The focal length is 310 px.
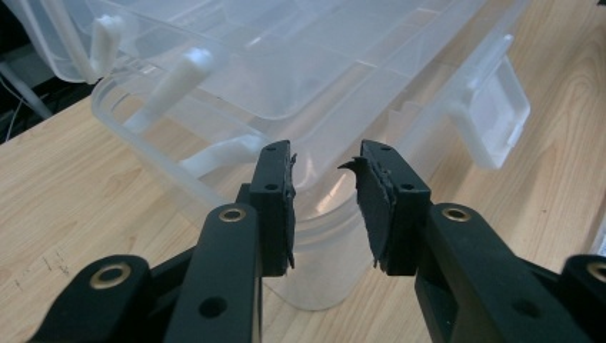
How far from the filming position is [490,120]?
0.617ft

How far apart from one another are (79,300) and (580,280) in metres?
0.090

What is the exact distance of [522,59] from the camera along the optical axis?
34.0cm

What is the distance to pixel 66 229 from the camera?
9.98 inches

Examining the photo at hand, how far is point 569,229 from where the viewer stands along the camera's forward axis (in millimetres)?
205

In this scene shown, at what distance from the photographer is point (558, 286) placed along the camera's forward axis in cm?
6.2

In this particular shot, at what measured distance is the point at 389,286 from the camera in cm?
19.5

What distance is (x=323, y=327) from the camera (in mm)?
183

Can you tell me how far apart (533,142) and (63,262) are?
388mm

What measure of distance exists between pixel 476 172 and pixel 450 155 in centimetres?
2.5

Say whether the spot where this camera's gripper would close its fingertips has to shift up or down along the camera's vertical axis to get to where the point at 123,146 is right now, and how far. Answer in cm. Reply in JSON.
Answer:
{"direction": "up", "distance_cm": 2.8}

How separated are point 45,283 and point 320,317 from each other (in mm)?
201

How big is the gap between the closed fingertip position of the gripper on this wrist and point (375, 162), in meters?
0.021

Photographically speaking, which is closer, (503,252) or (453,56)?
(503,252)

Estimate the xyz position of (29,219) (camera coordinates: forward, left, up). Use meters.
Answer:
(0.266, 0.237, -0.041)

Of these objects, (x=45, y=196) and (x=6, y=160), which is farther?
(x=6, y=160)

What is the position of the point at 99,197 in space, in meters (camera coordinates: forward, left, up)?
(0.273, 0.181, -0.023)

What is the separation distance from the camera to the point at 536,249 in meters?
0.200

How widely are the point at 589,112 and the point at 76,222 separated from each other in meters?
0.456

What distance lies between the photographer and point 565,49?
34.4 centimetres

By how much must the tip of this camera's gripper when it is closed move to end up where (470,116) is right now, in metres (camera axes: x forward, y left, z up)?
(0.055, -0.081, 0.032)

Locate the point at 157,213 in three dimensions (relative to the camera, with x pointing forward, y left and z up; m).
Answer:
(0.254, 0.119, -0.034)

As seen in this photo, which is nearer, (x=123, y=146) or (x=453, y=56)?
(x=123, y=146)

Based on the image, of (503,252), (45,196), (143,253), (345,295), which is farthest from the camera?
(45,196)

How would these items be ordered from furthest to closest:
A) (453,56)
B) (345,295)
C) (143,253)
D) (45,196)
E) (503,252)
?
1. (453,56)
2. (45,196)
3. (143,253)
4. (345,295)
5. (503,252)

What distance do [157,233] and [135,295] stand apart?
205 mm

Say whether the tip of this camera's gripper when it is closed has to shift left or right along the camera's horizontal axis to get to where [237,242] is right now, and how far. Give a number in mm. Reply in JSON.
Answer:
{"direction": "left", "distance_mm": 24}
